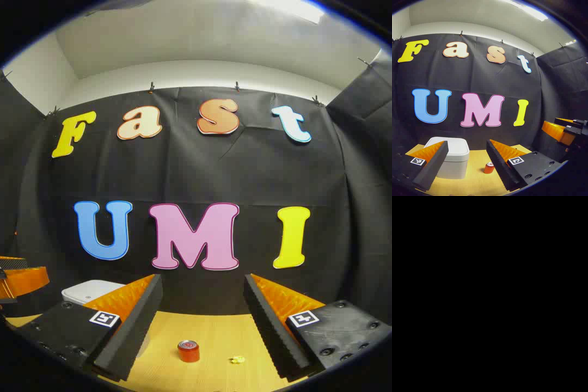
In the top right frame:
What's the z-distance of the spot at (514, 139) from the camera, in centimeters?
~83.4 centimeters
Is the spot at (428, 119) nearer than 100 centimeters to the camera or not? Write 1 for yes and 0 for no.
1
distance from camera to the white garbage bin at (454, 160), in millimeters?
~245 millimeters
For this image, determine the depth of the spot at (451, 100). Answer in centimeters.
~61.4 centimeters
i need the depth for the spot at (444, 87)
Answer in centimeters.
~59.6 centimeters
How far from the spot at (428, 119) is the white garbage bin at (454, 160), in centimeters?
~47.1 centimeters
